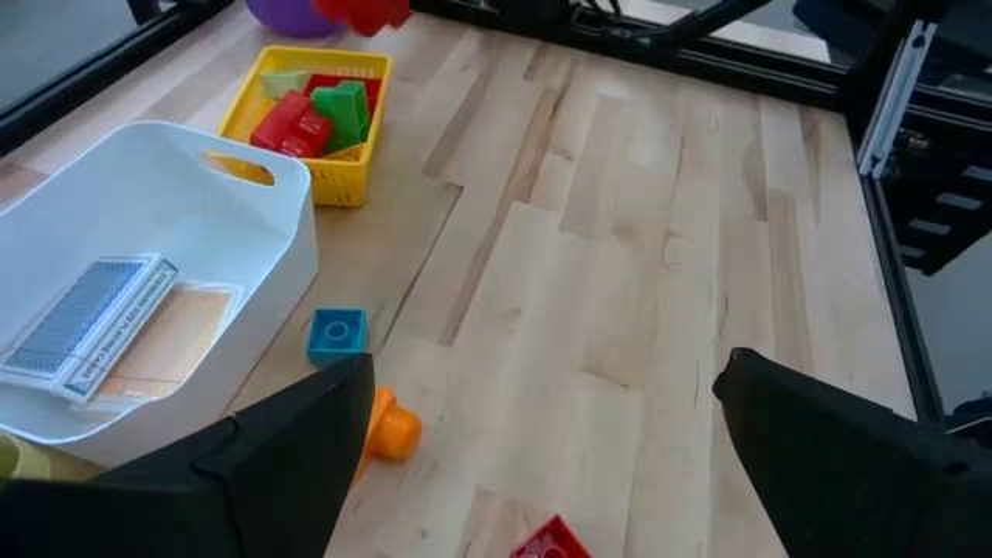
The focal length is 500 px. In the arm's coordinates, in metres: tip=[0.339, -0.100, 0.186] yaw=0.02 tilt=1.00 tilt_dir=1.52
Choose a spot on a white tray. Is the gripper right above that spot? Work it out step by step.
White tray: at (135, 200)
Going straight down, the gripper lands at: (479, 544)
Offset right in the picture: about -0.247 m
Offset up in the picture: about 0.202 m
Picture right, in the arm's axes = (cos(yaw), sin(yaw)) = (cos(0.02), sin(0.02)) = (1.000, 0.020)
Picture up, in the arm's axes = (-sin(yaw), cos(yaw)) = (-0.020, 1.000)
Move = offset right * picture right + offset up * picture up = -0.247 * (1.000, 0.020) + 0.202 * (-0.020, 1.000) = (-0.251, 0.197) m
New position = tip + move = (0.339, -0.100) + (-0.251, 0.197) = (0.088, 0.097) m
Distance to move = sqrt((-0.251)^2 + 0.197^2) = 0.319 m
Lined up (within 0.02 m)? 0.319 >= 0.02, so no
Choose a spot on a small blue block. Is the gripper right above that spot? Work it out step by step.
Small blue block: at (338, 326)
Going straight down, the gripper lands at: (479, 544)
Offset right in the picture: about -0.094 m
Offset up in the picture: about 0.119 m
Picture right, in the arm's axes = (cos(yaw), sin(yaw)) = (cos(0.02), sin(0.02)) = (1.000, 0.020)
Picture up, in the arm's axes = (-sin(yaw), cos(yaw)) = (-0.020, 1.000)
Move = offset right * picture right + offset up * picture up = -0.094 * (1.000, 0.020) + 0.119 * (-0.020, 1.000) = (-0.096, 0.117) m
New position = tip + move = (0.339, -0.100) + (-0.096, 0.117) = (0.243, 0.017) m
Distance to move = sqrt((-0.096)^2 + 0.117^2) = 0.151 m
Lined up (within 0.02 m)? 0.151 >= 0.02, so no
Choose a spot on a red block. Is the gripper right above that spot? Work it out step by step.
Red block: at (284, 115)
Going straight down, the gripper lands at: (479, 544)
Offset right in the picture: about -0.158 m
Offset up in the picture: about 0.273 m
Picture right, in the arm's axes = (cos(yaw), sin(yaw)) = (cos(0.02), sin(0.02)) = (1.000, 0.020)
Picture up, in the arm's axes = (-sin(yaw), cos(yaw)) = (-0.020, 1.000)
Move = offset right * picture right + offset up * picture up = -0.158 * (1.000, 0.020) + 0.273 * (-0.020, 1.000) = (-0.163, 0.270) m
New position = tip + move = (0.339, -0.100) + (-0.163, 0.270) = (0.176, 0.170) m
Distance to move = sqrt((-0.163)^2 + 0.270^2) = 0.315 m
Lined up (within 0.02 m)? 0.315 >= 0.02, so no
